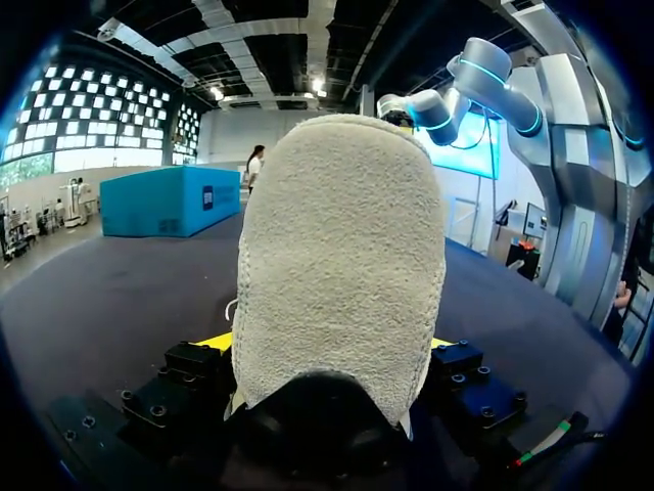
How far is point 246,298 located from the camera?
0.07 m

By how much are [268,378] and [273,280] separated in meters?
0.04

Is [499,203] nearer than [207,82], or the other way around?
[499,203]

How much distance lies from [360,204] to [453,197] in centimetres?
356.5

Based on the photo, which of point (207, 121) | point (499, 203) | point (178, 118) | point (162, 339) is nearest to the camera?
point (162, 339)

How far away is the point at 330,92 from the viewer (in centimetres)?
540.4

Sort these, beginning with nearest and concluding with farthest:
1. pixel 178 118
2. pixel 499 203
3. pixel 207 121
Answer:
pixel 499 203 → pixel 178 118 → pixel 207 121

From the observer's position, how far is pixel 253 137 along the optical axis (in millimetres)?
6265

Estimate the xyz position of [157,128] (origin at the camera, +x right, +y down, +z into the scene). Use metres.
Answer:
(-4.832, -3.530, 4.062)

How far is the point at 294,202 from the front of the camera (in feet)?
0.22

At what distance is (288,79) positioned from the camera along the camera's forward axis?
466.7 cm

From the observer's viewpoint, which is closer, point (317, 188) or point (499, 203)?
point (317, 188)

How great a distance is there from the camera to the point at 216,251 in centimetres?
30.6

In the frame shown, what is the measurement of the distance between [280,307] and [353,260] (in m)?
0.03

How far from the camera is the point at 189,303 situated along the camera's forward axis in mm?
166

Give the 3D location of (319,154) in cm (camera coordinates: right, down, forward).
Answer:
(-0.2, -3.1, 6.5)

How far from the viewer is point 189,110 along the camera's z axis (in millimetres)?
4853

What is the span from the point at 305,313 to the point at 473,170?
2214 mm

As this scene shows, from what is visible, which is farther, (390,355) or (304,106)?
(304,106)

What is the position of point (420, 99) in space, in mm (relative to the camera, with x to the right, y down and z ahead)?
(257, -407, 437)

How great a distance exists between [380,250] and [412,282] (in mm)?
15

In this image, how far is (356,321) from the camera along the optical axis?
0.210 feet

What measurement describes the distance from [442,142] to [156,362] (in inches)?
29.88
